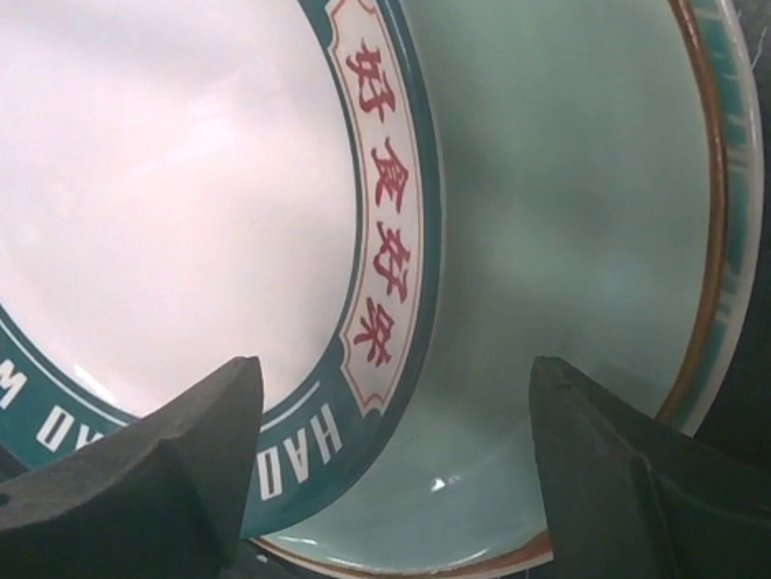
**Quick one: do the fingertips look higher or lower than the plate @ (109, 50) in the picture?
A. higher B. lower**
B

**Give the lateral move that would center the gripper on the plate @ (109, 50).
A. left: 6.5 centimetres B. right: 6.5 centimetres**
A

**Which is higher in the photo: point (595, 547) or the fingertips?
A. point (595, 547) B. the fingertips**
B

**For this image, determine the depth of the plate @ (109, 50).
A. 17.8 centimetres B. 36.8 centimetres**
A

